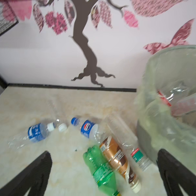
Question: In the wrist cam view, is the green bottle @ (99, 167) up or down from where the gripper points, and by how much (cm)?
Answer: 25.2 cm down

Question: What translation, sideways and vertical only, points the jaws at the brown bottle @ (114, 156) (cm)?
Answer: 3.8 cm to the right / 23.9 cm down

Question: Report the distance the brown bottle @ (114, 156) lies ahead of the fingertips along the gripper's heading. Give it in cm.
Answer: 16.6 cm

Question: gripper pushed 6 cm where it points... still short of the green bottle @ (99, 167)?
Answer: Yes

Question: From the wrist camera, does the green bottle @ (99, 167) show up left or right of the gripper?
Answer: Left

